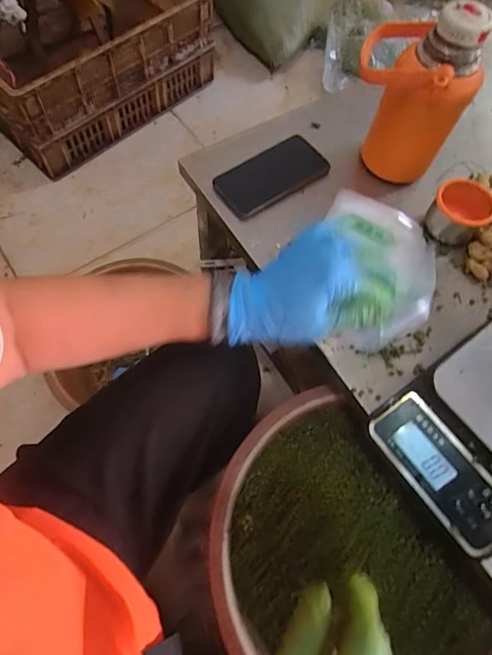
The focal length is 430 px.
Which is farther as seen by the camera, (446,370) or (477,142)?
(477,142)

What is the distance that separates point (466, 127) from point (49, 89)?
0.91 m

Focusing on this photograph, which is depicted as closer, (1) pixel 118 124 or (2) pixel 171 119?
(1) pixel 118 124

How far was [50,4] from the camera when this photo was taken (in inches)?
39.93

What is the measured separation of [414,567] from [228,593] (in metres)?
0.22

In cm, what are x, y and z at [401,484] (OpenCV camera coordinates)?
(17.6, 17.7, 50.2)

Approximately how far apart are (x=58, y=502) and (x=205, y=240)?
1.359 ft

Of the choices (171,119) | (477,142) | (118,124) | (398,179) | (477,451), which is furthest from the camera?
(171,119)

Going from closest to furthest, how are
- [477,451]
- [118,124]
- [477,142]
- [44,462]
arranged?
[477,451]
[44,462]
[477,142]
[118,124]

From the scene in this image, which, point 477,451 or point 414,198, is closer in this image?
point 477,451

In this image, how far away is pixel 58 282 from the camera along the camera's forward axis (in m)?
0.34

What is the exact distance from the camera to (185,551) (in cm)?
59.0

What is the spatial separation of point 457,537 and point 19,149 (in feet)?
4.53

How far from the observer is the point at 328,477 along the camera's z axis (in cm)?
50.5

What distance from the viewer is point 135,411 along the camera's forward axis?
0.46 m

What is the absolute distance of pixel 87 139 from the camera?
1.16 meters

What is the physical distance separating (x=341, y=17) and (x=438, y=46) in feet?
4.62

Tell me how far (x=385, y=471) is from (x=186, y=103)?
4.096 ft

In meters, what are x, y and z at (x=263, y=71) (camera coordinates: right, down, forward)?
(0.056, -0.841, 1.367)

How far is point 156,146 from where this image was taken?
1.23 meters

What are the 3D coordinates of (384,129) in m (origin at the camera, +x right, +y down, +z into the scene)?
(0.173, -0.249, 0.532)

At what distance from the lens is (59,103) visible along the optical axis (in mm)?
1022

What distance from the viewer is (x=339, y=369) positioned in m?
0.47
